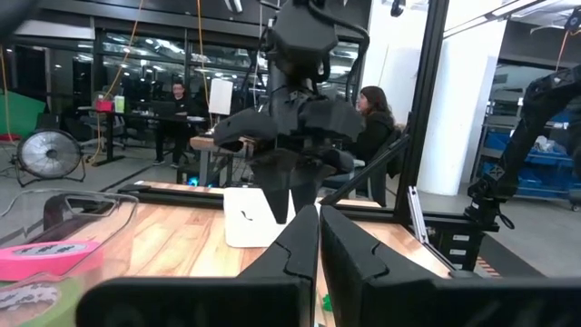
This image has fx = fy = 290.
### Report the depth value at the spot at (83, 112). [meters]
Around 3.789 m

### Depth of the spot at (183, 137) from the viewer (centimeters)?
Around 380.7 cm

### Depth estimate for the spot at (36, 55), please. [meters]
Around 3.767 m

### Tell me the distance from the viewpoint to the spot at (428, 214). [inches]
Around 32.7 in

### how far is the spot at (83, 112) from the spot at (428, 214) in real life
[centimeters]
Around 436.7 cm

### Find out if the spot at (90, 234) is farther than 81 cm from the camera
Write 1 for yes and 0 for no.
0

